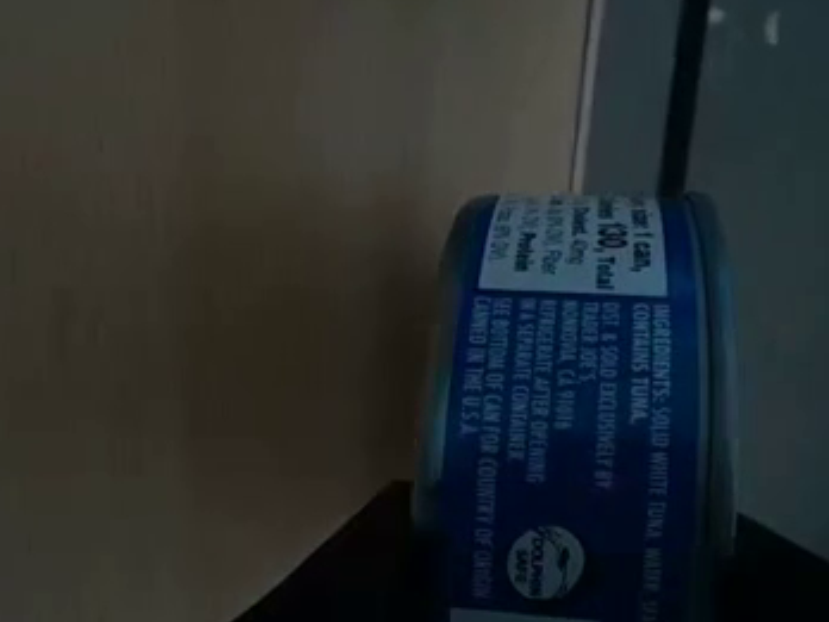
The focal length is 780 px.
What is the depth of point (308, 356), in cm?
14.1
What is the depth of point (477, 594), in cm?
8.1
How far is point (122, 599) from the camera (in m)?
0.131
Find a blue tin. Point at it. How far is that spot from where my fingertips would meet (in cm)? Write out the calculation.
Where the fingertips would meet: pixel (534, 510), depth ≈ 10.9 cm
Blue tin: pixel (577, 420), depth ≈ 8.1 cm
Forward = object depth − fingertip depth = 8.1 − 10.9 = -2.8 cm
Right of the fingertips ≈ 0.2 cm
Down from the fingertips ≈ -1.4 cm
Distance = √(forward² + right² + down²) = √((-2.8)² + 0.2² + (-1.4)²) = 3.1 cm
